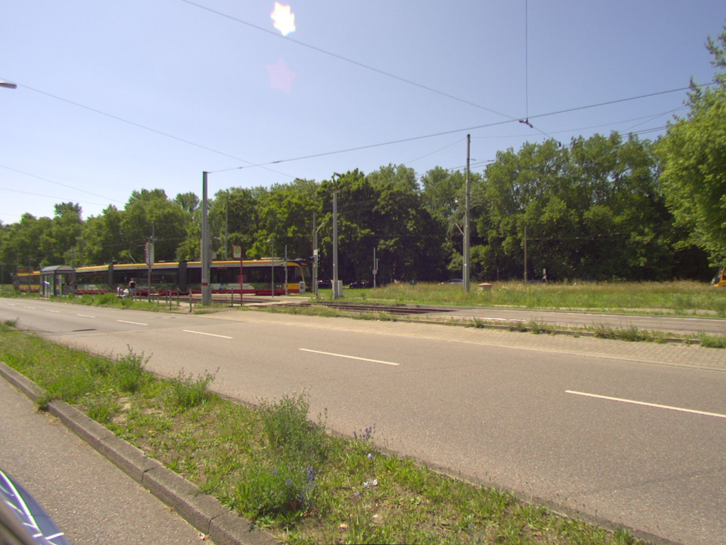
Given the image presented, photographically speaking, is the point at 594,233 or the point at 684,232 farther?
the point at 594,233

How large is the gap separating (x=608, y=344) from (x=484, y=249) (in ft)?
216

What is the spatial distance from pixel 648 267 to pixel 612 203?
45.8 feet

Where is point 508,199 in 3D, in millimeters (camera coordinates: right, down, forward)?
(23444, -11493, 72174)

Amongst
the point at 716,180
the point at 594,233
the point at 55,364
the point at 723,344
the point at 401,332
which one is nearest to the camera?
the point at 55,364

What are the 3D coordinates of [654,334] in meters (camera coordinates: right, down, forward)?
(6.96, 1.44, 10.60)

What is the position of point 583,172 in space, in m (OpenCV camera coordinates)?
(34.81, -15.22, 70.18)

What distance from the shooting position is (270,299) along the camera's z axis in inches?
1406

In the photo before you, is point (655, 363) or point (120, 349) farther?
point (120, 349)

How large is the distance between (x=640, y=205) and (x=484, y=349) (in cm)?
7032

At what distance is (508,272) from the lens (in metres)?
73.4

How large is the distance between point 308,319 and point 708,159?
99.6 feet

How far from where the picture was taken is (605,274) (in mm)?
66670

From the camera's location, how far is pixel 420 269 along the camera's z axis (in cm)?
6050

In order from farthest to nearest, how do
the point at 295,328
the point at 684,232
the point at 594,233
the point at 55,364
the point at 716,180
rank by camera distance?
the point at 594,233
the point at 684,232
the point at 716,180
the point at 295,328
the point at 55,364

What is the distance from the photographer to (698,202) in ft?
110

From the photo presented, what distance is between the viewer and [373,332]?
45.9 feet

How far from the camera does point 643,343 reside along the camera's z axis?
10.2m

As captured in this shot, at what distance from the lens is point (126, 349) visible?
1031 centimetres

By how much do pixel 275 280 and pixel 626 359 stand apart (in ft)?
120

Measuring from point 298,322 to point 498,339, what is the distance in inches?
321

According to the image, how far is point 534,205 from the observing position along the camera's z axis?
6753cm

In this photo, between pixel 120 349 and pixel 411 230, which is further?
pixel 411 230
